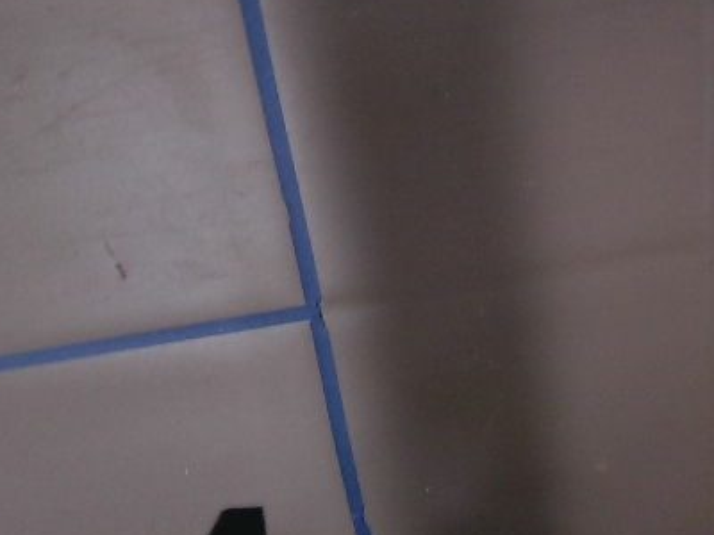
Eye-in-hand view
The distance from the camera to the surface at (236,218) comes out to 46.0 cm.
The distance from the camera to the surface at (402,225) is 46.5 cm.
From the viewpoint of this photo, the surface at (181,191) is 45.4 cm away.
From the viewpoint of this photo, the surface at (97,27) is 42.2 cm away.
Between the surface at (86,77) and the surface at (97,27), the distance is 2.6 cm.
